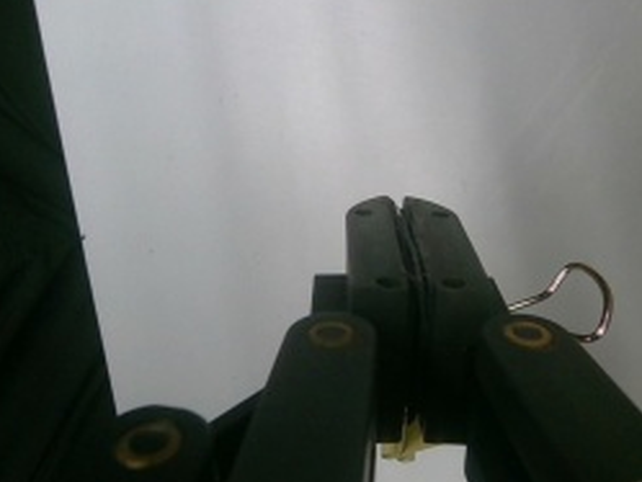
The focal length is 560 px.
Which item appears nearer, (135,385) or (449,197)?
(449,197)

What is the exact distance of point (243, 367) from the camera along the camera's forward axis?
0.217m

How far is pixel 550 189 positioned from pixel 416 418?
0.131 metres

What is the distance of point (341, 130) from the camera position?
0.682 ft

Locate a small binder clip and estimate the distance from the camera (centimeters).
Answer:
[578, 300], 19.0 centimeters

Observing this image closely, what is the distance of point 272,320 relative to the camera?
0.703 feet

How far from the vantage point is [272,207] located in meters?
0.214

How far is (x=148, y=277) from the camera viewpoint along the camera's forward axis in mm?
225

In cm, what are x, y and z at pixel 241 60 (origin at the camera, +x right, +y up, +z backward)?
(-3.0, 6.9, -21.6)

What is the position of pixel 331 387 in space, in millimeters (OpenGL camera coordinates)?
(1, -17, -65)

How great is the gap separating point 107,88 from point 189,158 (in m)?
0.046

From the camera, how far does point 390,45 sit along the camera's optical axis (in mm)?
204

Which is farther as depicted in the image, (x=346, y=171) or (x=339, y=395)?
(x=346, y=171)

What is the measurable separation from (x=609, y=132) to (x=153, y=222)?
17.2 centimetres

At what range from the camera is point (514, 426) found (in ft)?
0.207

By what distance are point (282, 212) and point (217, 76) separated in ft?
0.194

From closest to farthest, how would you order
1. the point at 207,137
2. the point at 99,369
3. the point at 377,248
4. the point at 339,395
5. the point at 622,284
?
1. the point at 339,395
2. the point at 377,248
3. the point at 622,284
4. the point at 207,137
5. the point at 99,369

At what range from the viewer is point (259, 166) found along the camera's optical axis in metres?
0.215
